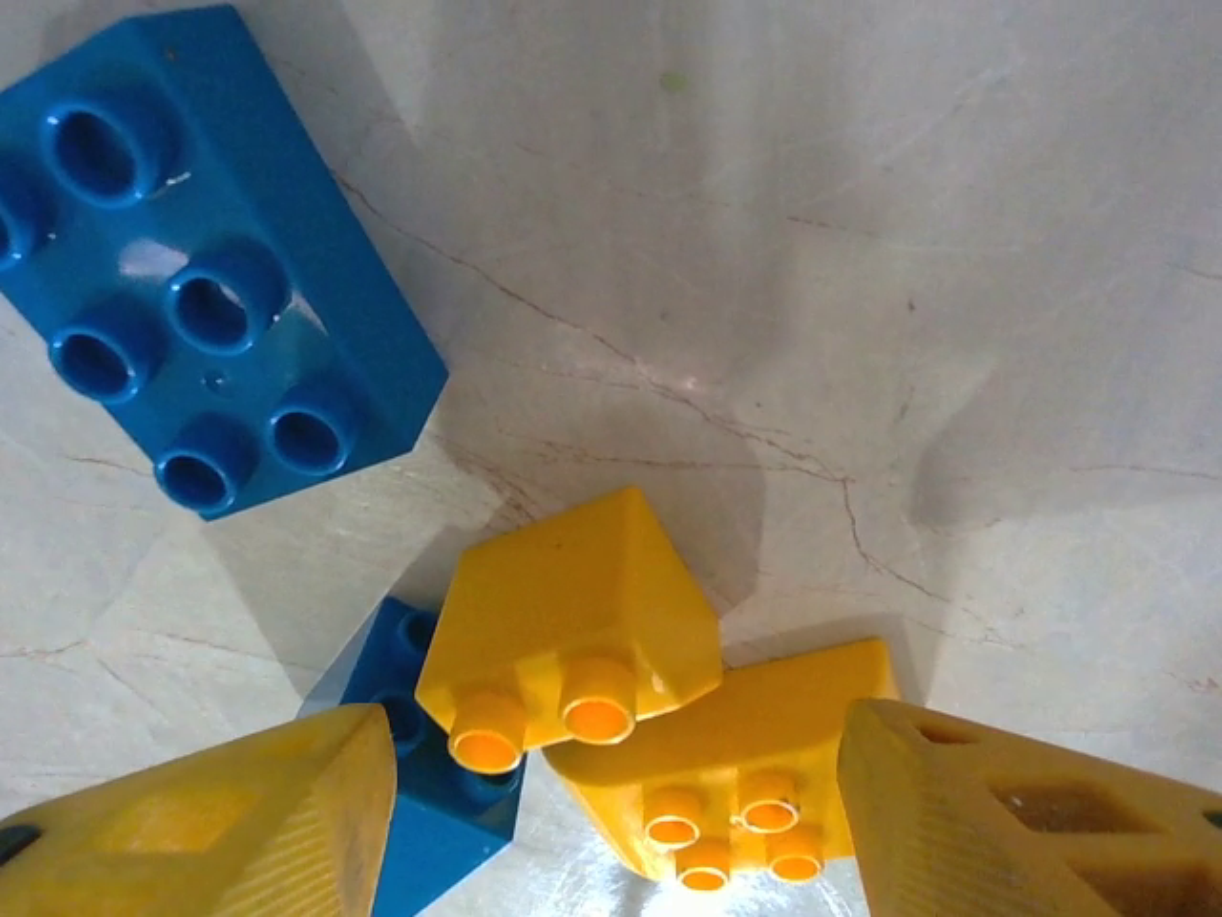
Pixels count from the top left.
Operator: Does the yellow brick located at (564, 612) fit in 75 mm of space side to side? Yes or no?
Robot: Yes
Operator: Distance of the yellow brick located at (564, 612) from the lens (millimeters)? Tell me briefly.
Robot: Estimated at 96 mm.
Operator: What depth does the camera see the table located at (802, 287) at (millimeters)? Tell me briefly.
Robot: Roughly 92 mm.
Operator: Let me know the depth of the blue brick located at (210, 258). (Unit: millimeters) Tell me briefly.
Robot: Somewhere near 72 mm.
